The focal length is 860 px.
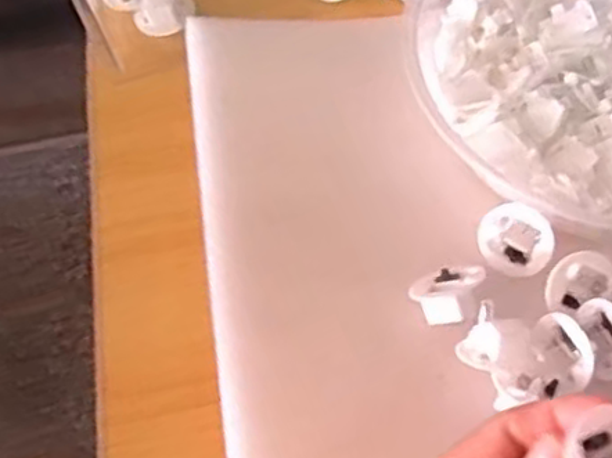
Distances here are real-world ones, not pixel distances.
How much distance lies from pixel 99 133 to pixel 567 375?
27.5 centimetres

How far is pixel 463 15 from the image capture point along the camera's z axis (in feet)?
1.430

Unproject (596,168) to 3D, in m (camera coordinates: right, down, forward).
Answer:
(0.130, -0.028, 0.374)

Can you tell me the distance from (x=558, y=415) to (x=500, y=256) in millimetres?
111

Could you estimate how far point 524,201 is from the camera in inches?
14.40

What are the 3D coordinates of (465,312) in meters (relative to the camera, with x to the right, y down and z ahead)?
(0.067, 0.035, 0.353)

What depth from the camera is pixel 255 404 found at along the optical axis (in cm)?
34.3

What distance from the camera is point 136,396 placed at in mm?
386

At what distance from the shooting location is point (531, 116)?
39.2 centimetres

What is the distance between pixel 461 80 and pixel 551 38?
0.159ft

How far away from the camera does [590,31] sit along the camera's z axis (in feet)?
1.315

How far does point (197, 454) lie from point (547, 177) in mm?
193

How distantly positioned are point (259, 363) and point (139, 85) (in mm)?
202

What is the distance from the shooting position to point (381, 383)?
34.9cm

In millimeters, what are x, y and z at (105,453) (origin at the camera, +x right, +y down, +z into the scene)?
(-81, 93, 370)

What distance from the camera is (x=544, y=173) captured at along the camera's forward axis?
375 mm

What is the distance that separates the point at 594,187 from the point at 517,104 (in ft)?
0.180

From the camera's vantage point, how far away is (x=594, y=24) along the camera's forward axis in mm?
402
